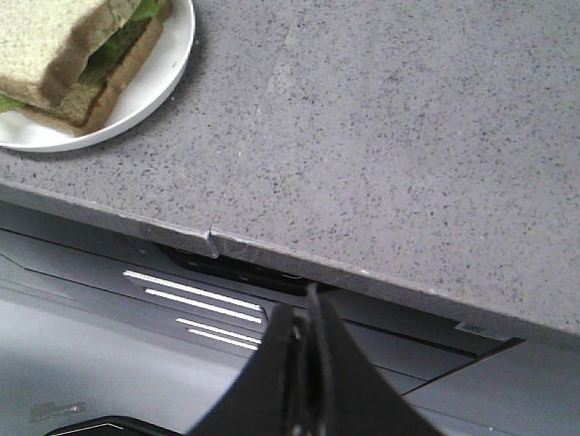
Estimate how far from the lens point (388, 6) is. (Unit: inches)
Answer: 14.4 in
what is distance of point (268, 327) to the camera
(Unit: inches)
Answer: 3.9 in
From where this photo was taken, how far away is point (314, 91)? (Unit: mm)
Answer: 337 mm
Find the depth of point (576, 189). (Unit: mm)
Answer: 301 mm
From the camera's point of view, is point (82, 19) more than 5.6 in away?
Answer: yes
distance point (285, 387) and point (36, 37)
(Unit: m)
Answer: 0.267 m
